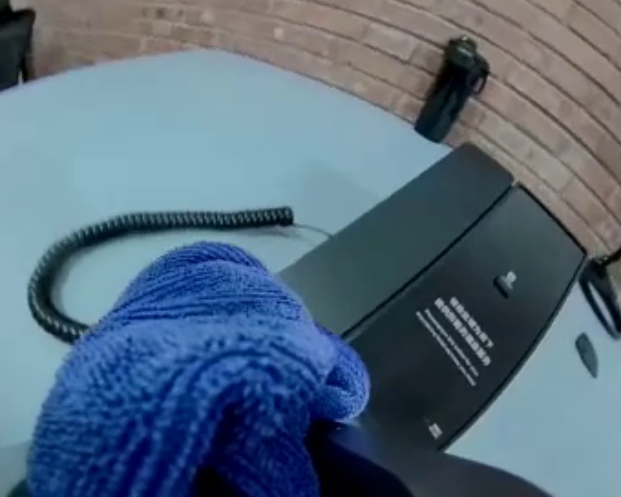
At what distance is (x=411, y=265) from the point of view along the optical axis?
0.15 meters

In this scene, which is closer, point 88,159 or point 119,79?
point 88,159

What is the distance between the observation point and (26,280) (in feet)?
0.34

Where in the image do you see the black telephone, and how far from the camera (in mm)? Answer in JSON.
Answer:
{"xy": [463, 293], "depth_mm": 148}

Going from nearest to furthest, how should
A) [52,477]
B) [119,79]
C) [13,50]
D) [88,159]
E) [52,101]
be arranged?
[52,477]
[88,159]
[52,101]
[119,79]
[13,50]

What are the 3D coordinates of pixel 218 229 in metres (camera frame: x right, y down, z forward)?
(-0.064, -0.014, 0.189)

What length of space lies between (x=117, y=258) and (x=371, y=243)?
152 mm

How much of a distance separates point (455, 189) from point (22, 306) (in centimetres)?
27.3

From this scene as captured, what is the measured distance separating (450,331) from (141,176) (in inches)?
9.70

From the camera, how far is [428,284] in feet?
0.49

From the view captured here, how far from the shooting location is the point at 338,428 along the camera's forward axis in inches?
3.26

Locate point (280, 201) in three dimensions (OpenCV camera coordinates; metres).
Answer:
(-0.025, -0.041, 0.241)

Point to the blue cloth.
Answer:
(179,412)

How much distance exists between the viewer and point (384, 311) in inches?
5.52

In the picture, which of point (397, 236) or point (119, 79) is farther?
point (119, 79)

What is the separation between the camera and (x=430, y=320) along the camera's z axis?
0.458ft

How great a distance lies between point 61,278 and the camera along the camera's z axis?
117 mm

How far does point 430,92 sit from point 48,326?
0.70 metres

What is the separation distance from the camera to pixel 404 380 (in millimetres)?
125
